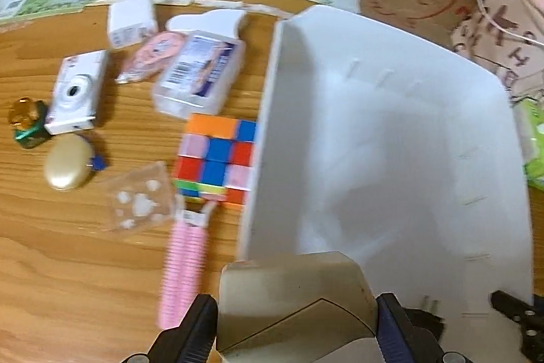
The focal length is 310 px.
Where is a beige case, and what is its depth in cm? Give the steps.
Position in the image: (287, 311)
Edges: (217, 338), (362, 272)
Apparent size = sqrt((362 - 217)^2 + (338 - 272)^2) = 159 px
True size: about 5.6 cm
Distance = focal length * true size / apparent size = 310 * 5.6 / 159 = 10.9 cm
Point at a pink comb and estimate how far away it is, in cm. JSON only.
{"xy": [189, 234], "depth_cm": 22.6}
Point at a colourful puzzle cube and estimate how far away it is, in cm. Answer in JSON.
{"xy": [214, 163], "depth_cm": 20.8}
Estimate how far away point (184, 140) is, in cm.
20.7
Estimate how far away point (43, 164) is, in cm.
22.8
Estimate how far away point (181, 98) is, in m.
0.238
